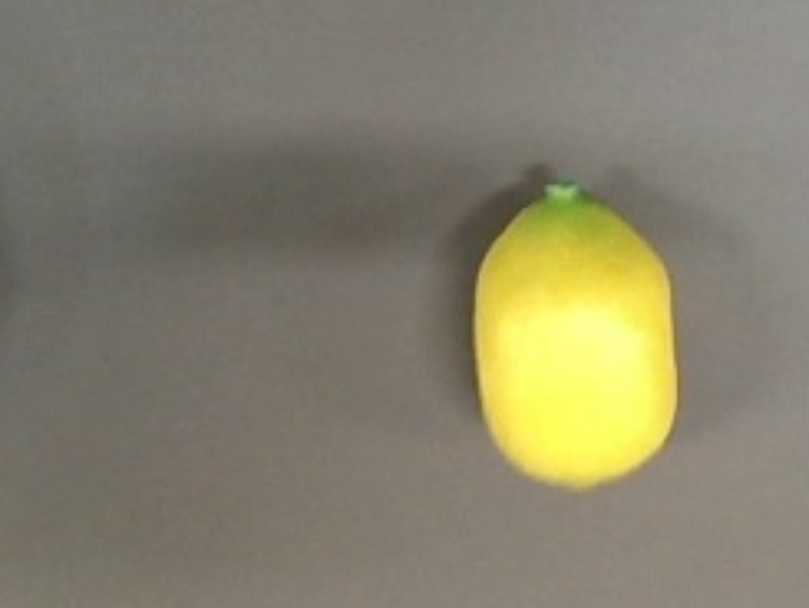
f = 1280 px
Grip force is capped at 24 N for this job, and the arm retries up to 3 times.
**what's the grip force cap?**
The grip force cap is 24 N.

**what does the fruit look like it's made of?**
It looks like smooth plastic or foam, like a fake fruit.

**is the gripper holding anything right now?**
Nothing that can be seen

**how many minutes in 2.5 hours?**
150 minutes

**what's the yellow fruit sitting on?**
It's sitting on a plain grey surface.

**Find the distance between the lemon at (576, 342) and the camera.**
About 35cm.

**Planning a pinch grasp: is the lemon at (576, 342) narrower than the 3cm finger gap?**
No.

